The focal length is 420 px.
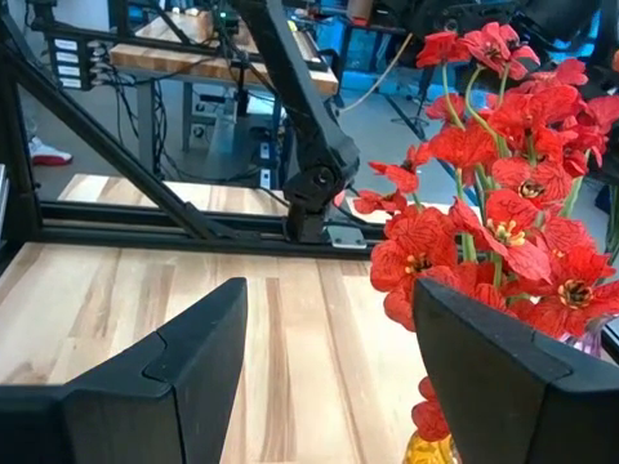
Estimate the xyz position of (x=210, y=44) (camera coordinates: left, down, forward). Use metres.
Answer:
(0.350, -0.664, 1.453)

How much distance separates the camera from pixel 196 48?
55.92 inches

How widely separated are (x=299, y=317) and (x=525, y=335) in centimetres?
42.2

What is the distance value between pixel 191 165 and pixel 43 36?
0.950 metres

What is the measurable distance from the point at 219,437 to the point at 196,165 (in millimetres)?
2232

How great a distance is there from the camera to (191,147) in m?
2.375

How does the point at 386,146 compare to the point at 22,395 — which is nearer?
the point at 22,395

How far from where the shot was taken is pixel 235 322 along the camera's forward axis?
0.291 feet

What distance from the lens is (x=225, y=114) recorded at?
2.708 meters

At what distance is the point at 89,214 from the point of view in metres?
0.550

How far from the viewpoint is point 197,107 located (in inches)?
107.43

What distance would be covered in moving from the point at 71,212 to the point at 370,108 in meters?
3.768

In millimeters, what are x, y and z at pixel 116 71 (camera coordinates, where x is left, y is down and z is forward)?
(672, -559, 1420)

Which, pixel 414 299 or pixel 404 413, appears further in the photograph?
pixel 404 413

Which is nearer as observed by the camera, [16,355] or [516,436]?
[516,436]

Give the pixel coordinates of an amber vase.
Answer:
(435, 447)

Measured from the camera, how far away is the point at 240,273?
531mm

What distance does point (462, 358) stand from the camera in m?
0.081
